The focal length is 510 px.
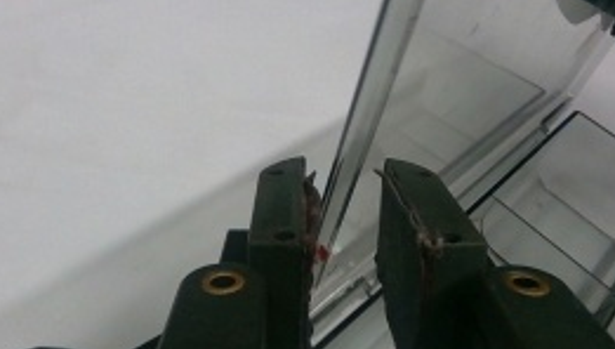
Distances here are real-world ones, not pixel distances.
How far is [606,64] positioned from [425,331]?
364mm

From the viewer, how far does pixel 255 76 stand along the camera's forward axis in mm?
275

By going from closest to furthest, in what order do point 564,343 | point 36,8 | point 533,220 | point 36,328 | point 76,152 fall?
point 564,343
point 36,328
point 76,152
point 533,220
point 36,8

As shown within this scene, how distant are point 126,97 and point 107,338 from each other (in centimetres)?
12.0

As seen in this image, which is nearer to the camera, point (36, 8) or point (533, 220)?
point (533, 220)

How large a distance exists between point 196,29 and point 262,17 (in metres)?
0.044

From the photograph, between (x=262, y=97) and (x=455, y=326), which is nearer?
(x=455, y=326)

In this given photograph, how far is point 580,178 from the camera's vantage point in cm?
24.8

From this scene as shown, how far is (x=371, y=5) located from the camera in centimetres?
35.0

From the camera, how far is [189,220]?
206mm

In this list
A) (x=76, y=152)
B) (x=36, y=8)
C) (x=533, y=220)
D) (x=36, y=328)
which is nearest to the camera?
(x=36, y=328)

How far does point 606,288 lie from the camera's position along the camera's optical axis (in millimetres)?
224

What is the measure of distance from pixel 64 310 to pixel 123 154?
0.074m

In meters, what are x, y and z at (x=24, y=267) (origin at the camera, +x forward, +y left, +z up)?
(0.178, 0.101, -0.033)

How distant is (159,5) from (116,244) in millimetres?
164

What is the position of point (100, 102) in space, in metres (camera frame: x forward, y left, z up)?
(0.239, 0.097, 0.034)

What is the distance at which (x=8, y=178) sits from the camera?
201 millimetres

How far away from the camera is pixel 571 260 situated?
233 millimetres

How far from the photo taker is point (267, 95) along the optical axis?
10.48 inches

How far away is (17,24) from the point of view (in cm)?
26.2

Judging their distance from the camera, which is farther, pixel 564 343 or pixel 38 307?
pixel 38 307

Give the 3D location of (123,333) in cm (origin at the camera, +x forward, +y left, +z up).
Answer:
(17.1, 6.3, -5.4)
